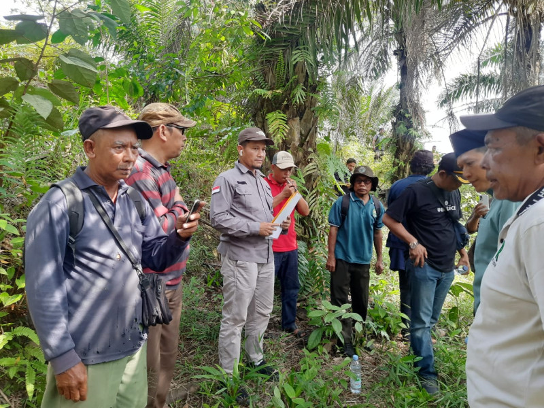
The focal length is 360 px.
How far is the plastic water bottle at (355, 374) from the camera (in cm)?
317.2
